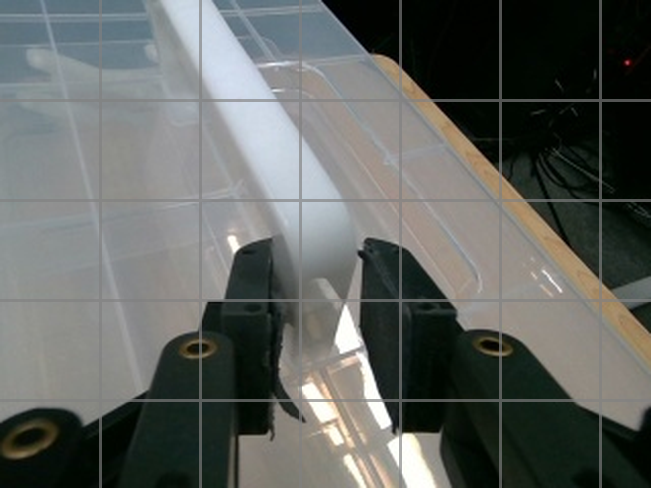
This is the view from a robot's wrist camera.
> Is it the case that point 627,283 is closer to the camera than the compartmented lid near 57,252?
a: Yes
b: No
b
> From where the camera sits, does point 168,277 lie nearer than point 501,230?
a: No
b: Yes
b
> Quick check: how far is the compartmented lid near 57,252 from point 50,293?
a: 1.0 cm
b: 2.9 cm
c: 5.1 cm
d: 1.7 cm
b
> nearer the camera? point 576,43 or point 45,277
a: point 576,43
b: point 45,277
b
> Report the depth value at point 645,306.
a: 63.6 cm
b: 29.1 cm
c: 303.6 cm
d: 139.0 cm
d
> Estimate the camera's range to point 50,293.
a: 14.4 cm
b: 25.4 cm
b
